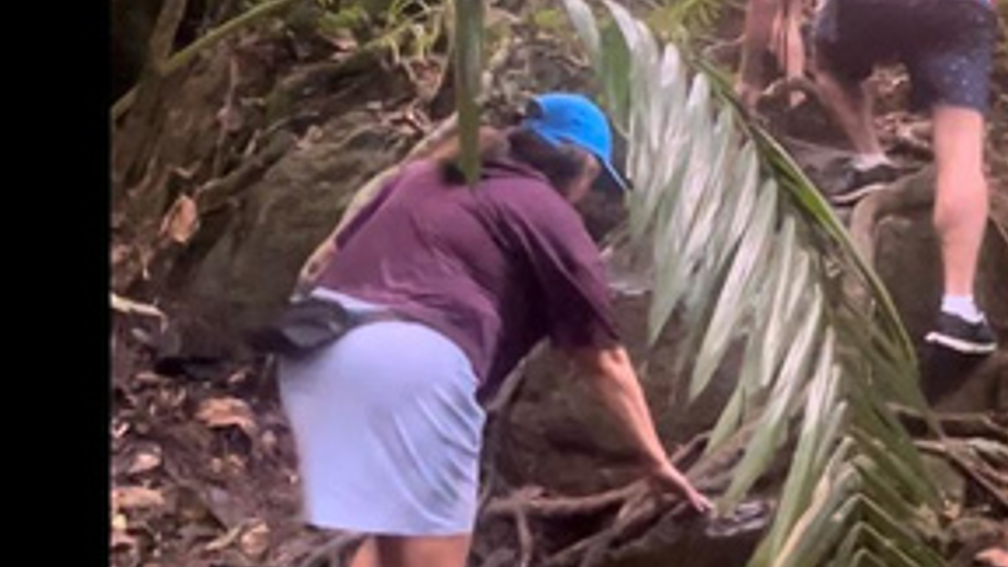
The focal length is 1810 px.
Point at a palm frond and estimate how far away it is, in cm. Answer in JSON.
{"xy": [789, 358], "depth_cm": 338.8}
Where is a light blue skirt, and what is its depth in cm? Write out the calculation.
Location: (386, 432)
Edges: (337, 295), (421, 533)
Span in pixels = sqrt((421 - 337)^2 + (533 - 295)^2) = 252 px
Actual span ≈ 46.5 cm
Distance = focal length * actual span / span in pixels = 1810 * 46.5 / 252 = 334.0 cm
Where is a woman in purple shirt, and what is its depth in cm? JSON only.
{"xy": [435, 411], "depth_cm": 333.4}
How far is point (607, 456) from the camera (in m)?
3.351
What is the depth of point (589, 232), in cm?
337.1
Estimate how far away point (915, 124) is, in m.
3.418
